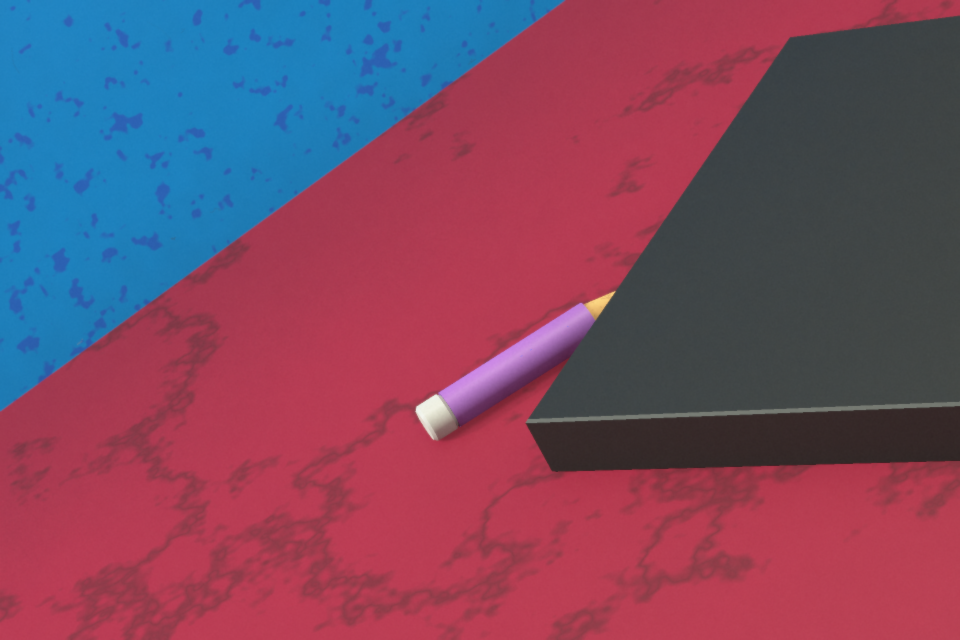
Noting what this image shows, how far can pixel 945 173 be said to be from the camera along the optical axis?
2.983 ft

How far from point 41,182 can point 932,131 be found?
439mm

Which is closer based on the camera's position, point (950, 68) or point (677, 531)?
point (677, 531)

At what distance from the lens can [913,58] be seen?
0.974 metres

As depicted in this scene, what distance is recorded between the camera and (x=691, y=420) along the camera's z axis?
0.867 metres

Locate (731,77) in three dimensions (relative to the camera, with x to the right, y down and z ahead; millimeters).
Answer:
(86, -82, 1063)

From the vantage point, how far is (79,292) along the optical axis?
1264 mm

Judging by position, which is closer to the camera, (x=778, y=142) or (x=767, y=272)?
(x=767, y=272)

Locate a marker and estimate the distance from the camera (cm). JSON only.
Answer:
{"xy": [509, 370], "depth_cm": 95.1}

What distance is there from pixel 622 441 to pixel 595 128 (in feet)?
0.706

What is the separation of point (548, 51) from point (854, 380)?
330 mm

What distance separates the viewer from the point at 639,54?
1108 millimetres

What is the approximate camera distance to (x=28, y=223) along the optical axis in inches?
49.03

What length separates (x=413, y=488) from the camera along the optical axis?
0.939 metres

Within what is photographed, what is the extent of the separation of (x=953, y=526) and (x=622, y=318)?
0.152 metres

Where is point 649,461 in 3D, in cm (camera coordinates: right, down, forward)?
(4.8, 4.0, 88.7)

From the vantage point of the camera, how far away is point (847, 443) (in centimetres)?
84.3

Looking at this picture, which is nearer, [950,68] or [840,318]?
[840,318]
